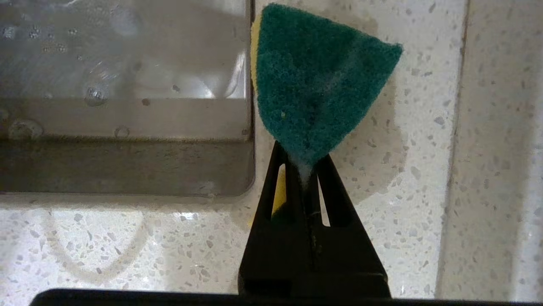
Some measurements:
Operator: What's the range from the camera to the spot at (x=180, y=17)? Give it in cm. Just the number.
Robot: 33.5
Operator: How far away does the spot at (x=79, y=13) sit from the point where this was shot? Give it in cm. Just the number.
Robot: 33.4
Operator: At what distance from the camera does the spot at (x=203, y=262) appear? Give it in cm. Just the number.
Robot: 14.4
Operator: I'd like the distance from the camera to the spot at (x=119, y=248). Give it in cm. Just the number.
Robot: 14.2
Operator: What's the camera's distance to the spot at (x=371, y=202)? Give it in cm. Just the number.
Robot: 14.3
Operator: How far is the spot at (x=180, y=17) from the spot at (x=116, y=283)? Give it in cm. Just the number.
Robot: 30.5
